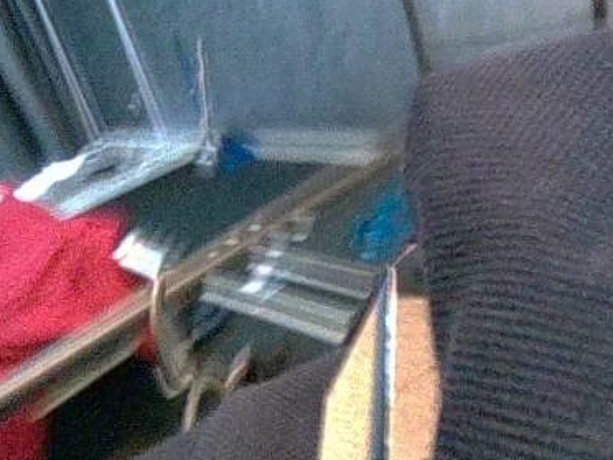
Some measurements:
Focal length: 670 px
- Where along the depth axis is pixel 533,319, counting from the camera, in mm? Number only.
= 61
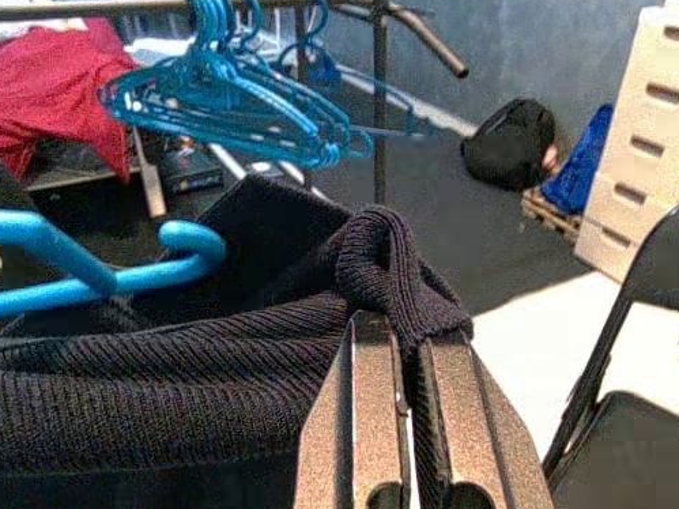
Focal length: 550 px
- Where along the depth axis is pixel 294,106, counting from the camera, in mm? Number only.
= 610
